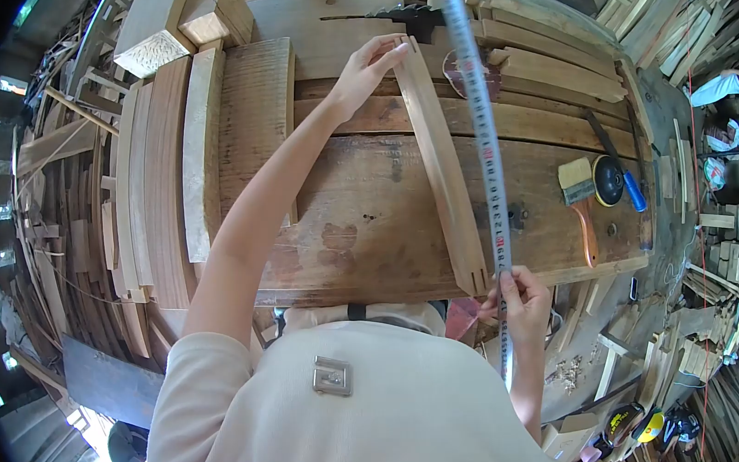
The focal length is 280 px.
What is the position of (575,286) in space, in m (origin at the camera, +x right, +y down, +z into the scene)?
(1.152, 0.310, 1.258)

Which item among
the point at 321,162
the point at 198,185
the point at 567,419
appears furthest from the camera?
the point at 567,419

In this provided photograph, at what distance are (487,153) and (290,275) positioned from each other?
295 mm

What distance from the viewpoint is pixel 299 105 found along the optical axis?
1.193ft

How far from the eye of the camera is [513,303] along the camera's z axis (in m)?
0.283

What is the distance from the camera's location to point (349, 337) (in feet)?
0.700

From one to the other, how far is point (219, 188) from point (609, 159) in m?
0.637

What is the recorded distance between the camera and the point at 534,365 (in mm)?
262

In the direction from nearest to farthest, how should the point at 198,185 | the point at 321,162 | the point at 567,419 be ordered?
the point at 198,185
the point at 321,162
the point at 567,419

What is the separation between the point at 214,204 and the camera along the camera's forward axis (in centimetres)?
31.4

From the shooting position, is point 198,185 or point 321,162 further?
point 321,162

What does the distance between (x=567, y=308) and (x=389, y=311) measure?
1.377m

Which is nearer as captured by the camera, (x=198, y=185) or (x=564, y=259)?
(x=198, y=185)

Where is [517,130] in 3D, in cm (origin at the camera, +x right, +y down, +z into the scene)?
(22.2, -15.5, 37.0)

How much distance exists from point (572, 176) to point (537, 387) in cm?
32.3

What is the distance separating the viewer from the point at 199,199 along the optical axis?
294mm

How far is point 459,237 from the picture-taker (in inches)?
12.68

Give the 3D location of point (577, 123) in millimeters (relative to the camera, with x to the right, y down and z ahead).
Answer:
(358, -193, 369)

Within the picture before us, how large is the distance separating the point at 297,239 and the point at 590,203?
0.471 meters

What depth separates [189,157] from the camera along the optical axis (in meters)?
0.291

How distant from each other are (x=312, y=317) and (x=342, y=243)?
0.363 ft

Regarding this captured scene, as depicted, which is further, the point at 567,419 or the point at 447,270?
the point at 567,419

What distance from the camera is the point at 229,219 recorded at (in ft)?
0.832
